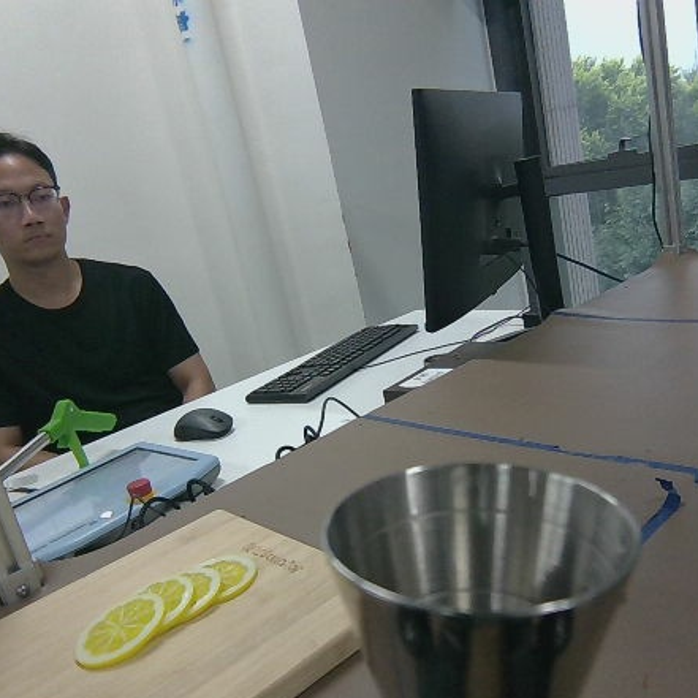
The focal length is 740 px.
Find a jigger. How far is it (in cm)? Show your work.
Position in the image: (455, 656)
Endpoints: (350, 611), (613, 611)
Size in the image = 613 - 350 = 263 px
True size ≈ 7.2 cm
Depth = focal length × true size / size in the image = 740 × 7.2 / 263 = 20.3 cm
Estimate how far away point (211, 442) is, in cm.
118.3
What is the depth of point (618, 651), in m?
0.396
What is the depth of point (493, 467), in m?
0.236
